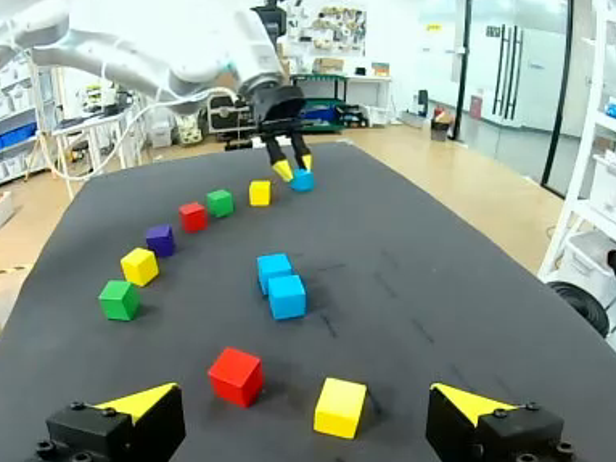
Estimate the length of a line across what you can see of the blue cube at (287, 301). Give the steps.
True size ≈ 4.0 cm
Opposite edges: (287, 276), (287, 317)
Size in the image = 317 - 276 = 41 px
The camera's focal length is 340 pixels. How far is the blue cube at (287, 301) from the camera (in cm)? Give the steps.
Depth = focal length · true size / size in the image = 340 · 4.0 / 41 = 33.2 cm
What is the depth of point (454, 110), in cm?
398.8
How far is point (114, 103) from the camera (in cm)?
172.6
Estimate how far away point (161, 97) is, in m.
0.554
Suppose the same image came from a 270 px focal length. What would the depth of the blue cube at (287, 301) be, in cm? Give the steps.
Depth = focal length · true size / size in the image = 270 · 4.0 / 41 = 26.3 cm
